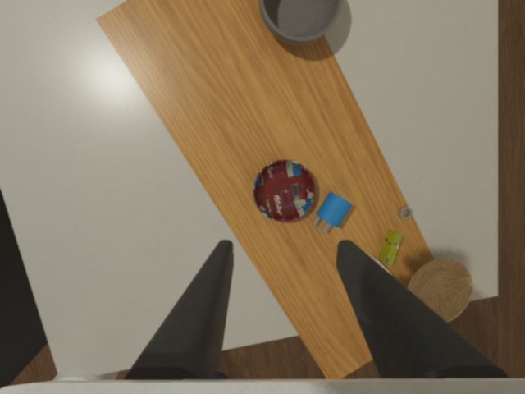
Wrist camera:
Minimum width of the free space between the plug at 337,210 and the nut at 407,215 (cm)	9.3 centimetres
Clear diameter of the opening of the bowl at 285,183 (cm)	8.9 centimetres
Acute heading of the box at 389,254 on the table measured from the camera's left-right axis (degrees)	76°
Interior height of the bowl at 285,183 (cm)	2.1 centimetres
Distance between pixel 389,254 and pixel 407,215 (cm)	7.2 centimetres
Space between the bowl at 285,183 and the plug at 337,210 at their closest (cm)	1.9 centimetres
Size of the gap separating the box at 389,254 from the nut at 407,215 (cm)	2.4 centimetres
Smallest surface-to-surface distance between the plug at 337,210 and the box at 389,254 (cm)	8.9 centimetres
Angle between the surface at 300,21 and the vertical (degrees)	90°
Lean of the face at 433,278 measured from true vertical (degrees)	90°
